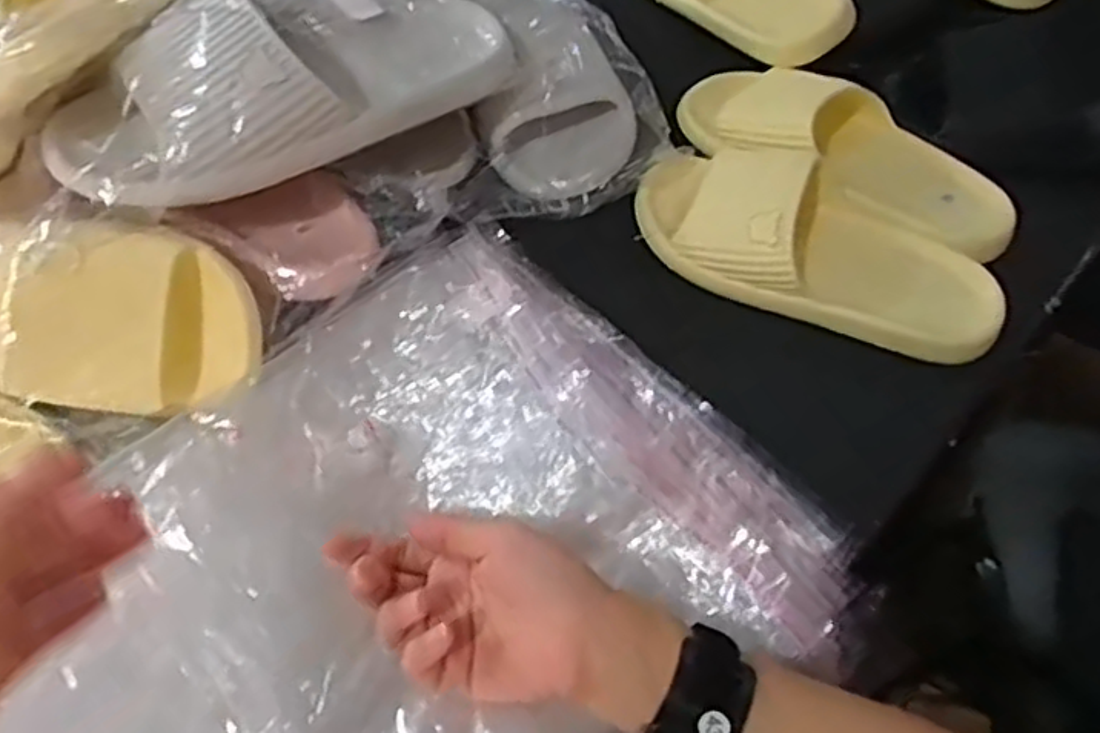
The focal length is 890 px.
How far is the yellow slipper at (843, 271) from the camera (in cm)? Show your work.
Edge pixels: (636, 191), (1006, 311)
Physical size parallel to the image plane ≈ 24.9 cm
Apparent size = √((1006 - 636)² + (311 - 191)²) = 389 px
Depth = focal length × physical size / apparent size = 890 × 24.9 / 389 = 57.0 cm
